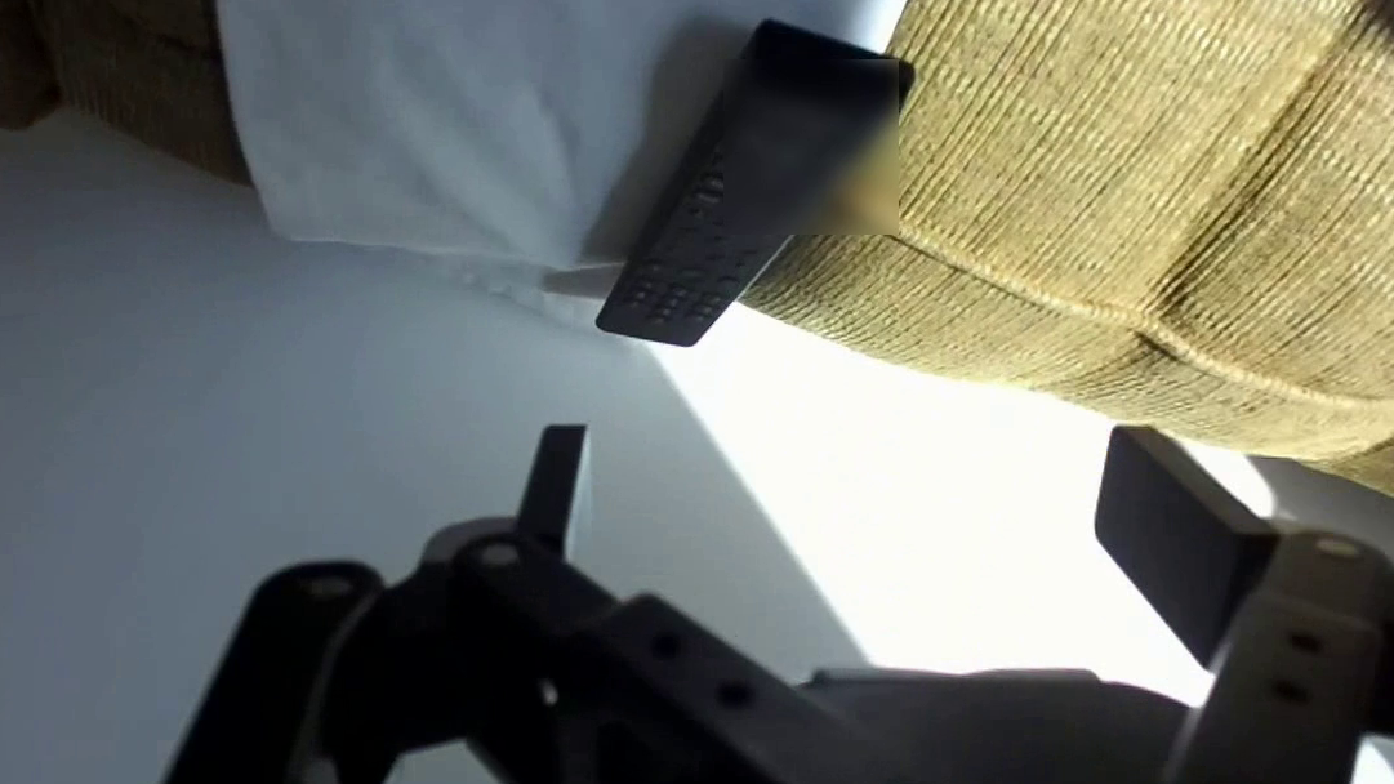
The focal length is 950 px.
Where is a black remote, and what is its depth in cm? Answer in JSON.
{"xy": [804, 108], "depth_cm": 25.9}
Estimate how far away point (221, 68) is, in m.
0.295
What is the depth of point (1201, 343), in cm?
35.5
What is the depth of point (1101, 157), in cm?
30.0
